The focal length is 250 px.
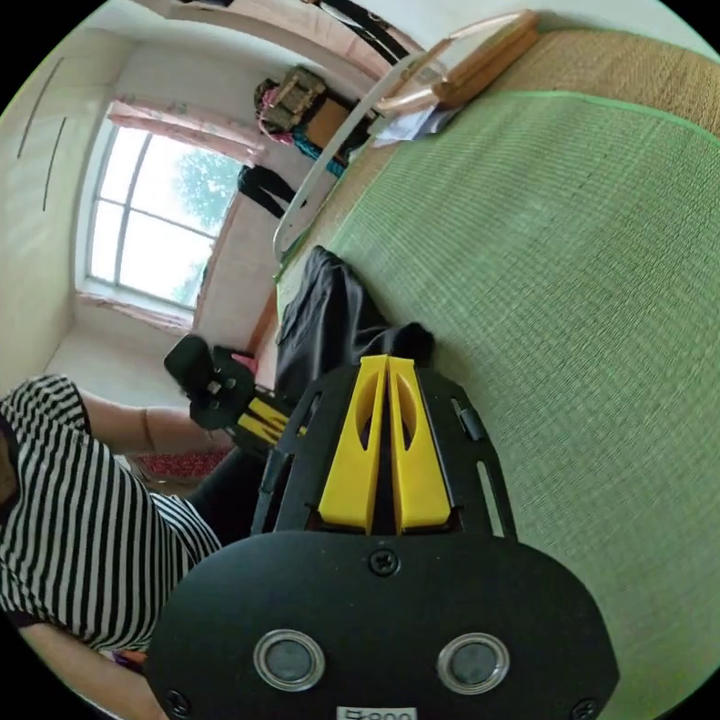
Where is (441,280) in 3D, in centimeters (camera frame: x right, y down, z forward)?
(7.9, -7.9, 23.7)

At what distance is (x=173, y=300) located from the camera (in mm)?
2976

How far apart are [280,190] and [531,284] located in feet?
9.045

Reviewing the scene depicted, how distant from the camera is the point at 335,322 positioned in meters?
0.360

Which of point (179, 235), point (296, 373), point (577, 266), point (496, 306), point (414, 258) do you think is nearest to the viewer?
point (577, 266)

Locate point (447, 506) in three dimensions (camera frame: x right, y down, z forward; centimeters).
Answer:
(2.3, 3.9, 5.8)

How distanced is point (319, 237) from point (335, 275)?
0.951ft

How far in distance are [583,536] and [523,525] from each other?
0.130 ft

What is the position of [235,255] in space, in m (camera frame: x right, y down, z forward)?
(-1.441, -1.191, 2.617)

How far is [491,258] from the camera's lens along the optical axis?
0.192 meters

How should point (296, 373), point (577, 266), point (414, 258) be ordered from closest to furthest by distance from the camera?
point (577, 266) → point (414, 258) → point (296, 373)

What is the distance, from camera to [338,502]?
0.200ft

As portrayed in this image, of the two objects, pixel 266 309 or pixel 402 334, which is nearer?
pixel 402 334

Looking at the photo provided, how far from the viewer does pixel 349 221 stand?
47.1 cm

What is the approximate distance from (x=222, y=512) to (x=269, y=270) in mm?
2880

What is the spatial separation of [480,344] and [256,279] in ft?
10.373

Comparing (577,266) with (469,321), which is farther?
(469,321)

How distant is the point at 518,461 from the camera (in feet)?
0.443

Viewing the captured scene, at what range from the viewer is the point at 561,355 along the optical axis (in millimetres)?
129

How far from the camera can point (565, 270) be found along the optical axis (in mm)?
134

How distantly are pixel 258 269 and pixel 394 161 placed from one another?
278.8cm

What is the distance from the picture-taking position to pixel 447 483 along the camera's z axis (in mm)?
63

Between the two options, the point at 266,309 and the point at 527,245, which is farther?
the point at 266,309
